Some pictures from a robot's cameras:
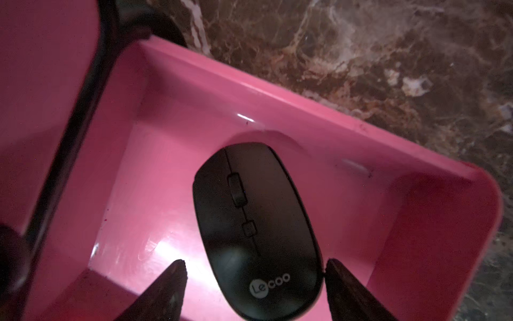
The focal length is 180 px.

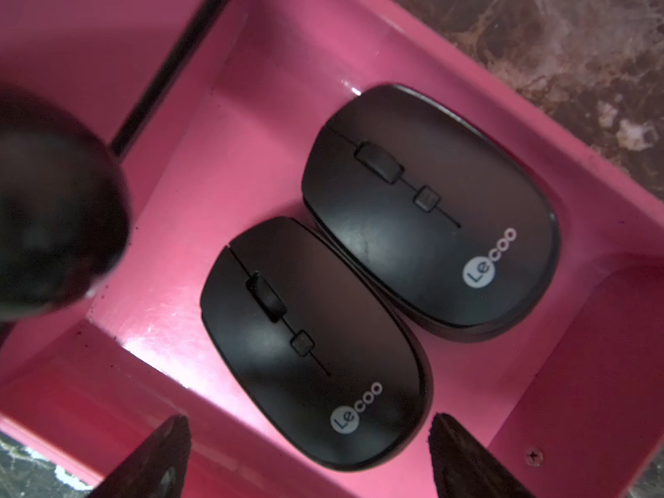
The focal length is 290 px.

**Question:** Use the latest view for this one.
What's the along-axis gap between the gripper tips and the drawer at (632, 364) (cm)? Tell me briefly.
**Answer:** About 1.2cm along the axis.

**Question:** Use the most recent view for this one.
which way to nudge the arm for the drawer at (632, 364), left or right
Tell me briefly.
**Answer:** Looks like right.

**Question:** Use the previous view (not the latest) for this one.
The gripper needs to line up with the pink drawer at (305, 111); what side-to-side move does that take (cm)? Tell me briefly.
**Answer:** Maybe 2.3cm to the right.

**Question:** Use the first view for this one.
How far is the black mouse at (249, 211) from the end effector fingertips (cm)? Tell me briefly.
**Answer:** 2.9cm in a straight line.

